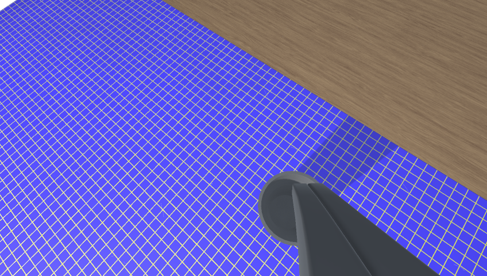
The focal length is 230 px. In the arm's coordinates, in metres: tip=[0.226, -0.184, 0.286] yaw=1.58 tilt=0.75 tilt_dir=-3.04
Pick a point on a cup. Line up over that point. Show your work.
Cup: pixel (281, 205)
Going straight down, the gripper lands at: (277, 212)
Offset right in the image ≈ 0.005 m
Offset up in the image ≈ 0.009 m
Image right, in the arm's axes = (cos(yaw), sin(yaw)) = (cos(1.58), sin(1.58)) = (-0.009, 1.000)
Image up, in the arm's axes = (-sin(yaw), cos(yaw)) = (-1.000, -0.009)
Move = offset right × image right + offset up × image up = 0.005 × (-0.009, 1.000) + 0.009 × (-1.000, -0.009) = (-0.009, 0.005) m
Target = tip + move = (0.226, -0.184) + (-0.009, 0.005) = (0.217, -0.179) m
Distance to move = √((-0.009)² + 0.005²) = 0.010 m
Lined up already (within 0.02 m)? 0.010 < 0.02, so yes
